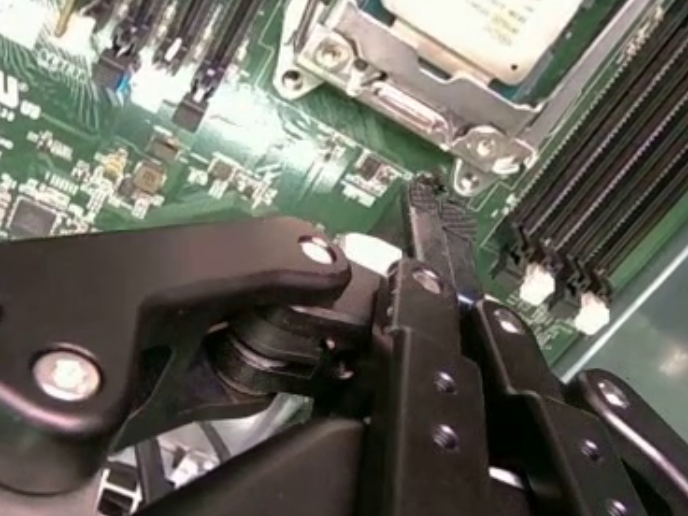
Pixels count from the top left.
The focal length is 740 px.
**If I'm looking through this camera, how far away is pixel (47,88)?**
194 mm

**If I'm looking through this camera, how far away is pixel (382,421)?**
87 mm

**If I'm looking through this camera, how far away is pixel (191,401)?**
107 mm

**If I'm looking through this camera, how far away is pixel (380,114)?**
197 mm

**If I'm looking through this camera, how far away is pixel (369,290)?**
129 mm

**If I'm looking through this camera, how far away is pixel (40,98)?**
195 mm

